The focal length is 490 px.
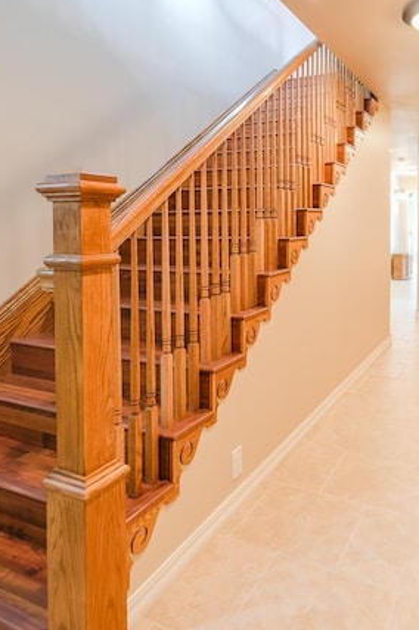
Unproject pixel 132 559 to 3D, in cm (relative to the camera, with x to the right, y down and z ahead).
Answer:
(-22, 77, 186)

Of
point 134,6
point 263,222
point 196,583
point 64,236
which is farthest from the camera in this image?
point 134,6

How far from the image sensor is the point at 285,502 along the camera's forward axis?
2.49 m

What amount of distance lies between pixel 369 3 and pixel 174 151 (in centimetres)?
173

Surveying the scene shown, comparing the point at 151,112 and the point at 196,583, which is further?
the point at 151,112

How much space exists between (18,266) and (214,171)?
1.28 m

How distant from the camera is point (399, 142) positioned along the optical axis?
6.06 m

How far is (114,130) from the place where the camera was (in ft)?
10.00

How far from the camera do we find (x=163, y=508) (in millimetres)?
1966

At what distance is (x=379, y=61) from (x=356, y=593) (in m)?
3.13

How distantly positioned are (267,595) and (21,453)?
3.70 ft

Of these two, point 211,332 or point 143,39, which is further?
point 143,39

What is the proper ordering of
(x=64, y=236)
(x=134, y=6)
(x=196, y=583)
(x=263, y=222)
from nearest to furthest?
(x=64, y=236) → (x=196, y=583) → (x=263, y=222) → (x=134, y=6)

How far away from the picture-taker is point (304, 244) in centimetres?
278

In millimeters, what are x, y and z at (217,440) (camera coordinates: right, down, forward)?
(68, 501, 2272)

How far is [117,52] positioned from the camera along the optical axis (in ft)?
9.73

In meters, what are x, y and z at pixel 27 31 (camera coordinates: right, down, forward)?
(-0.94, -1.53, 2.53)

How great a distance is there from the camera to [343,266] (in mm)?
3549

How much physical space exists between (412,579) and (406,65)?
3140 millimetres

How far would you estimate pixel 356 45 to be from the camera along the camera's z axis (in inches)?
111

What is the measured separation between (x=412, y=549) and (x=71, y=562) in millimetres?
1366

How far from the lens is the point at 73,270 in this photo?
4.30 ft

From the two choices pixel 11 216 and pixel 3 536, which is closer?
pixel 3 536
